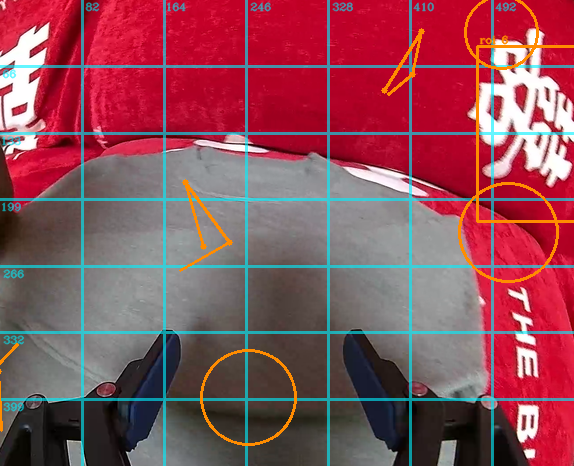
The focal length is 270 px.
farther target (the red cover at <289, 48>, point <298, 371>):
The red cover at <289, 48>
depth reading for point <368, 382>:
3.3 in
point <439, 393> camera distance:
5.0 in
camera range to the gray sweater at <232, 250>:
7.7 in
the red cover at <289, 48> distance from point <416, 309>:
9.8 in
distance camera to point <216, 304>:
6.4 in
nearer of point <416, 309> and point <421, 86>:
Point <416, 309>
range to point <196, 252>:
7.5 in
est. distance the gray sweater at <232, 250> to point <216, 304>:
1.8 in
